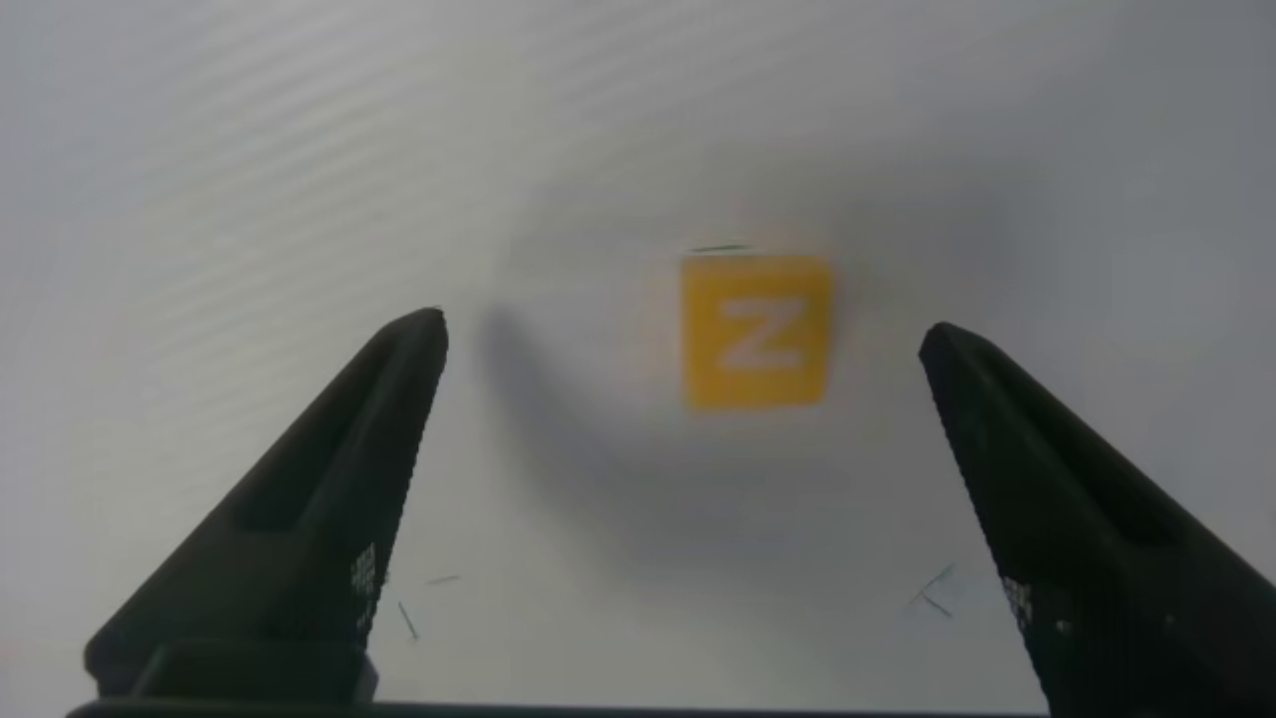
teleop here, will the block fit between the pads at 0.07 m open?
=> yep
